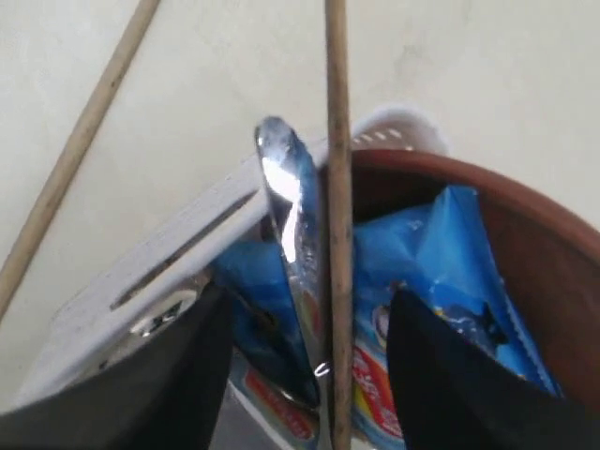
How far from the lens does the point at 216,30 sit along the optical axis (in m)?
0.195

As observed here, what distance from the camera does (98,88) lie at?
18.0 centimetres

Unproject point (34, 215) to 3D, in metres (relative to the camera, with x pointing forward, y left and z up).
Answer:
(0.177, 0.101, -0.003)

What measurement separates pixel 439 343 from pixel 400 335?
0.71 inches

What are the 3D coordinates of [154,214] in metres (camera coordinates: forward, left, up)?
(0.195, 0.061, -0.003)

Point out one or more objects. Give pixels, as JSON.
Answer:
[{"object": "brown plate", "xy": [553, 262]}, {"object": "steel knife", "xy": [286, 206]}]

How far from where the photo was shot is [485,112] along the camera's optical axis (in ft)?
0.855

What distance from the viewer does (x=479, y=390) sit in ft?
0.236

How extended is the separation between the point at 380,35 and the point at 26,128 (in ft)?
0.523

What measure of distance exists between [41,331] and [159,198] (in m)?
0.069

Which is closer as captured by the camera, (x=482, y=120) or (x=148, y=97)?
(x=148, y=97)

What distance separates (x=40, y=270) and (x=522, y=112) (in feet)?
0.854

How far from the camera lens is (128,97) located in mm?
185

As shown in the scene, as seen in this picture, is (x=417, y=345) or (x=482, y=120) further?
(x=482, y=120)

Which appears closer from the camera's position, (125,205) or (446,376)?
(446,376)

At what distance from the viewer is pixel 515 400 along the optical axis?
69mm

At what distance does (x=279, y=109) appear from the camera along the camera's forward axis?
21.0 cm

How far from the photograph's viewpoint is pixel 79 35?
0.575 ft
